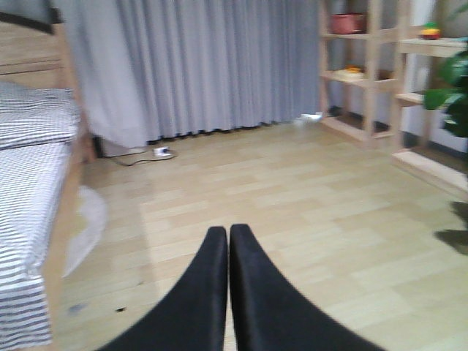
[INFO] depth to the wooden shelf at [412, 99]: 228.7cm
